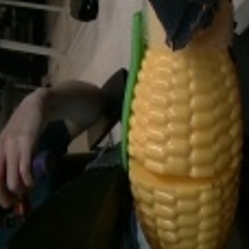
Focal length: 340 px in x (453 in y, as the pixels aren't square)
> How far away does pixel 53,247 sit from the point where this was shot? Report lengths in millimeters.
Estimated at 78 mm.
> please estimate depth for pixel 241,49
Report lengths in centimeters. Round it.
Its depth is about 33 cm.
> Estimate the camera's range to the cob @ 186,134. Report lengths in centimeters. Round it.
Around 9 cm.
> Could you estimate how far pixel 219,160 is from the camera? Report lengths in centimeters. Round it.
Maybe 9 cm.
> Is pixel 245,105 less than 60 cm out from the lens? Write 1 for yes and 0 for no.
1
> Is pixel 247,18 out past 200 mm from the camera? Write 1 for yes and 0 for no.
1
